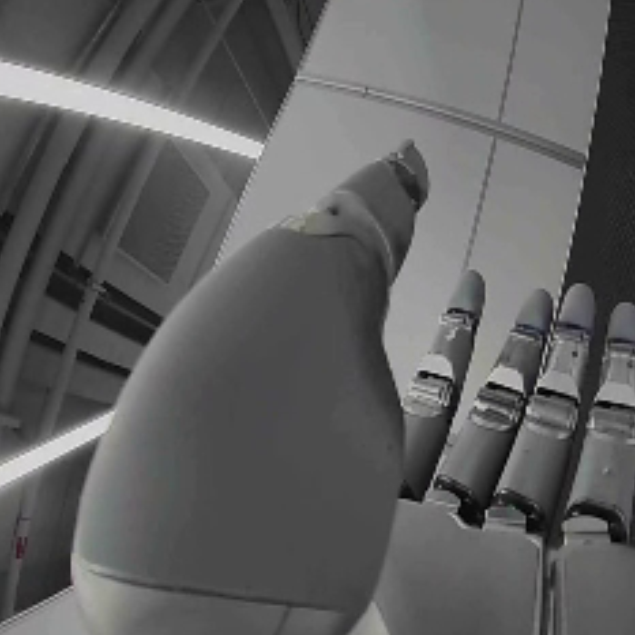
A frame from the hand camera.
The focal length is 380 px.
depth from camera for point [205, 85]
about 2.78 metres
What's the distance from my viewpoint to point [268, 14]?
about 2.92 metres
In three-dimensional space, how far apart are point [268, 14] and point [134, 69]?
about 1.61 metres
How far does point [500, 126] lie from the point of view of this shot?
about 1.02 metres
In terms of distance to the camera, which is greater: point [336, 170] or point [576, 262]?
point [336, 170]
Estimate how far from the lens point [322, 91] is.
about 1.28 metres
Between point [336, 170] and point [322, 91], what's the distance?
about 0.31 metres
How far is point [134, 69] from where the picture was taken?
about 1.87 metres
